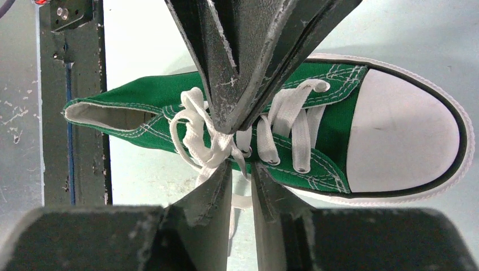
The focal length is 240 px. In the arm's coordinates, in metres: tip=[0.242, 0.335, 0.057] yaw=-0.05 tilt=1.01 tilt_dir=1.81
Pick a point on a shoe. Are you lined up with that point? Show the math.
Shoe: at (360, 136)
Going straight down, the gripper lands at: (240, 165)
Error right in the picture ≈ 0.067 m
Error up in the picture ≈ 0.015 m
Picture right, in the arm's axes = (cos(yaw), sin(yaw)) = (cos(-0.05), sin(-0.05)) = (0.999, -0.050)
Picture up, in the arm's axes = (-sin(yaw), cos(yaw)) = (0.050, 0.999)
Move = error right * picture right + error up * picture up = 0.067 * (0.999, -0.050) + 0.015 * (0.050, 0.999) = (0.068, 0.012) m
Goal = tip + move = (0.242, 0.335) + (0.068, 0.012) = (0.310, 0.347) m
Distance to move = sqrt(0.068^2 + 0.012^2) = 0.069 m
Lined up (within 0.02 m)? 0.069 >= 0.02, so no
